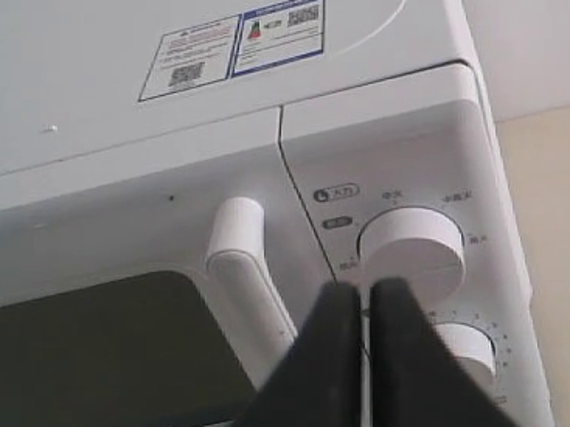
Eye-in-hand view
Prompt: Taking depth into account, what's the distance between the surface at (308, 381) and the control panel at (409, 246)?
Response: Roughly 9.1 in

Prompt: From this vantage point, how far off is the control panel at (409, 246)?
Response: Roughly 12.3 in

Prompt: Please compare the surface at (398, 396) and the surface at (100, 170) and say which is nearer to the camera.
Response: The surface at (398, 396)

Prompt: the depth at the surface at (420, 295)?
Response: Roughly 13.1 in

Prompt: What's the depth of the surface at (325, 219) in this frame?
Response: Roughly 12.9 in

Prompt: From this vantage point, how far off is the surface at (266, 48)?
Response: Roughly 14.3 in

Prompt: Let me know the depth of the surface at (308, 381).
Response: Roughly 3.5 in

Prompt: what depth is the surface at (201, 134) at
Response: Roughly 12.9 in

